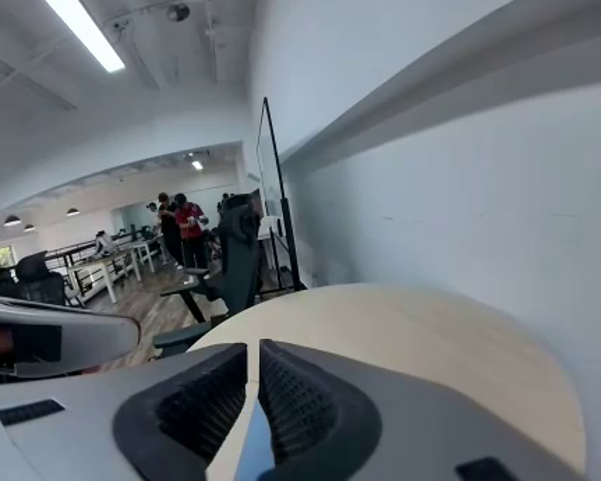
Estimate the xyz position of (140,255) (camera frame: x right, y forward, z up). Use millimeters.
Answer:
(-3776, 4088, -385)

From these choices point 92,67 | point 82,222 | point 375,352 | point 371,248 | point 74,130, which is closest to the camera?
point 375,352

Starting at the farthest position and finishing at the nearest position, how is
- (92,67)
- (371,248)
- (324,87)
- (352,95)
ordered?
(92,67) → (371,248) → (324,87) → (352,95)

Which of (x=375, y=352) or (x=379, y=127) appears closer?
(x=375, y=352)

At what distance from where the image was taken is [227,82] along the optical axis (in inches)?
111.77

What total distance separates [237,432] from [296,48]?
5.988ft

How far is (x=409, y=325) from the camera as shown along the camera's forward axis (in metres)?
0.62

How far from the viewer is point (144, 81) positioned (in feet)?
7.24

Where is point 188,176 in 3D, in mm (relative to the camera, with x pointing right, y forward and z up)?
(-2614, 4435, 1563)

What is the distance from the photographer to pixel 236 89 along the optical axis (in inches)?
114.45

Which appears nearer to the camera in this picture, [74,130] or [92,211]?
[74,130]

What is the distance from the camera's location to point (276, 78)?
1582 mm

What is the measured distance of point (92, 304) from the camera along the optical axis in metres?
2.58

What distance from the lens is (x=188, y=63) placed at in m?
2.27

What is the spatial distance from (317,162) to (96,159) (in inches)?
135.40

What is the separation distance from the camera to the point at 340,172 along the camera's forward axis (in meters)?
1.36

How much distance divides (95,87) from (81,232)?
3.53 meters

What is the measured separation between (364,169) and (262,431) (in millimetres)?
1176

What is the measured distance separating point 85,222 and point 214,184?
134.97 inches

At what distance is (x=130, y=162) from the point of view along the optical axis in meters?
2.47

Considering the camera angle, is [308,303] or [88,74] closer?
[308,303]

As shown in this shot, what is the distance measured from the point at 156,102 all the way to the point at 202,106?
0.77m

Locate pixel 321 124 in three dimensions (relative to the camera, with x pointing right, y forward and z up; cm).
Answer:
(13.8, 112.6, 65.2)
